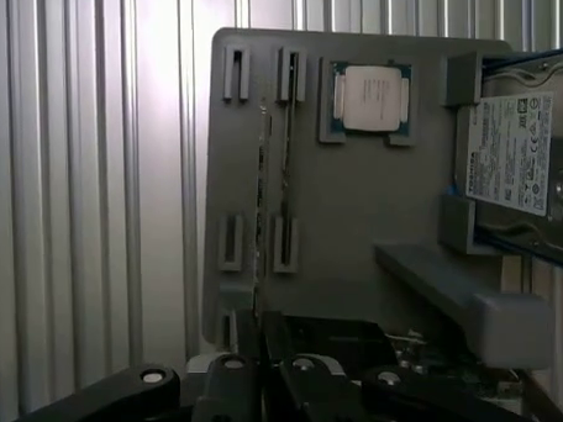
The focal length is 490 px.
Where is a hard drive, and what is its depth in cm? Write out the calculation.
Position in the image: (536, 142)
Opposite edges: (535, 54), (535, 254)
Apparent size = 254 - 54 = 200 px
True size ≈ 10.4 cm
Depth = focal length × true size / apparent size = 490 × 10.4 / 200 = 25.5 cm
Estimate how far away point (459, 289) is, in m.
0.22
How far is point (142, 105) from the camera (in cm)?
33.8
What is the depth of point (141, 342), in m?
0.34
